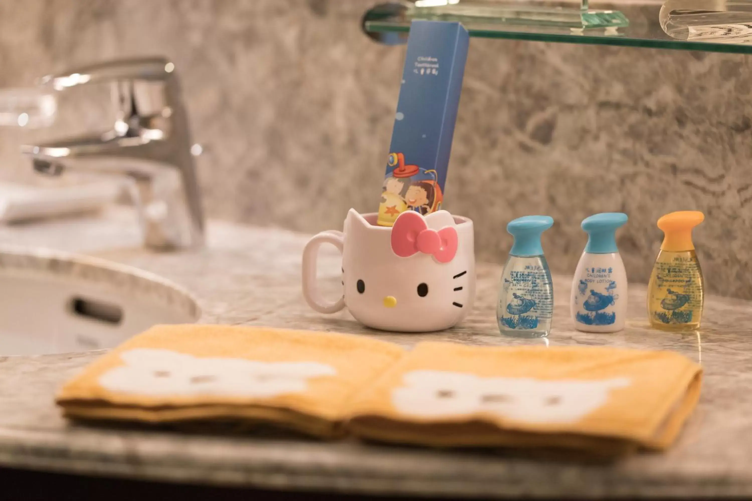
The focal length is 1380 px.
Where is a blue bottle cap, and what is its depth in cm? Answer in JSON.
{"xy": [528, 234], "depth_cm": 81.5}
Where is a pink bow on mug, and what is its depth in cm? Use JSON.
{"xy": [423, 238], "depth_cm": 81.0}
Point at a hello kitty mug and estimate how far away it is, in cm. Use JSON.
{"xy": [399, 270], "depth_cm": 81.9}
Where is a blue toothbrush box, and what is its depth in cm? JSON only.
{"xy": [424, 119], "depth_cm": 84.5}
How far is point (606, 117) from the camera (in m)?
0.95
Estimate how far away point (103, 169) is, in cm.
105.9
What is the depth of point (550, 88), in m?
0.98
